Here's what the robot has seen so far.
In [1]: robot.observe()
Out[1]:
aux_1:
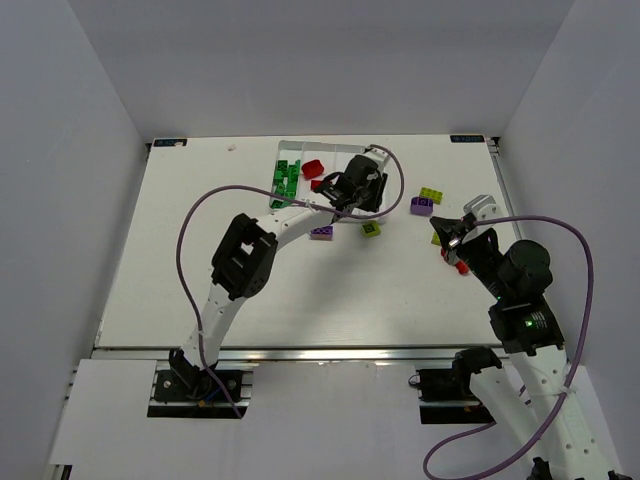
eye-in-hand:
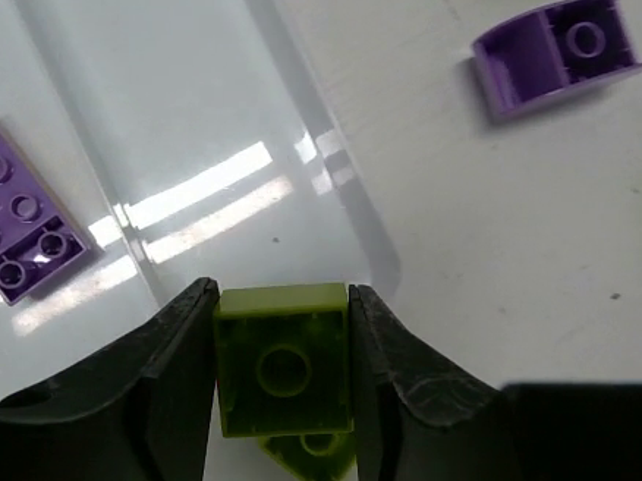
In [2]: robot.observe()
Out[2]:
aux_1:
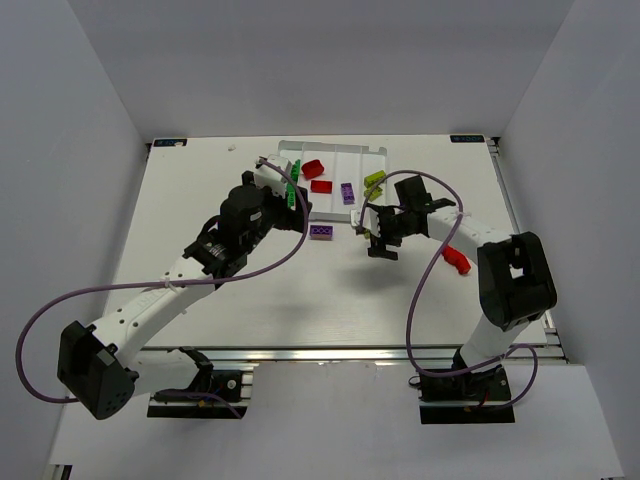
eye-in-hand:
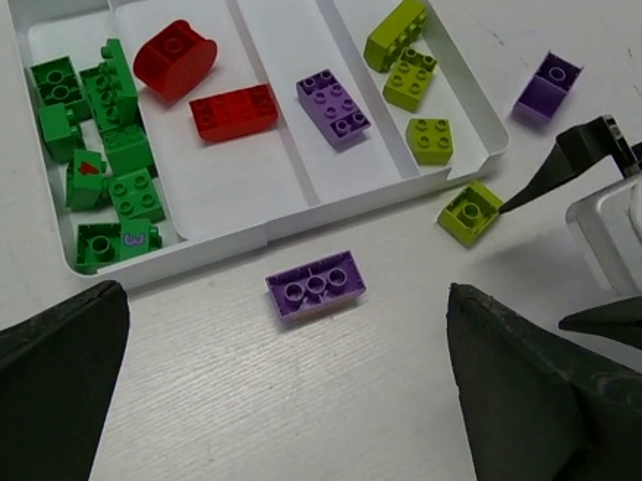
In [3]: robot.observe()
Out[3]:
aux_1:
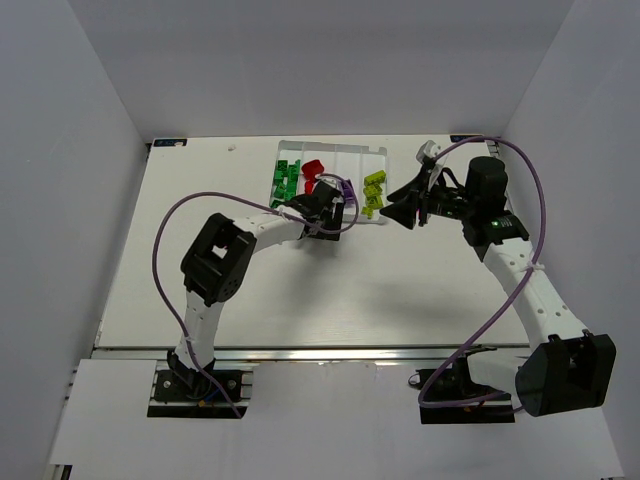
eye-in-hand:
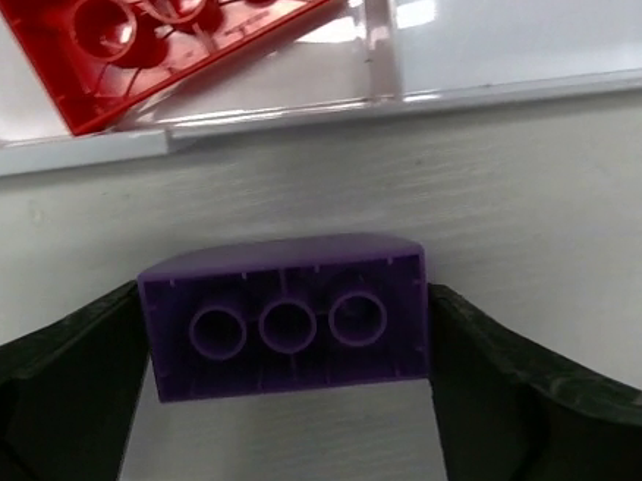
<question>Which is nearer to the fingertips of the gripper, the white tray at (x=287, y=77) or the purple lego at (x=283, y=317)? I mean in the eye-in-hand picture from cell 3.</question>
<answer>the purple lego</answer>
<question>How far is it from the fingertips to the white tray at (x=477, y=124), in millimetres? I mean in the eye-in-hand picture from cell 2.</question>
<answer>377mm</answer>
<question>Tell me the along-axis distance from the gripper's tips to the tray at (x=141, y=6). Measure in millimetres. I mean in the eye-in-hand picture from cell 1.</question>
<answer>126mm</answer>
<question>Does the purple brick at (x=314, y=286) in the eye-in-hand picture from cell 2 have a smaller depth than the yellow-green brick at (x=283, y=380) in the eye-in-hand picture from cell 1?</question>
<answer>no</answer>
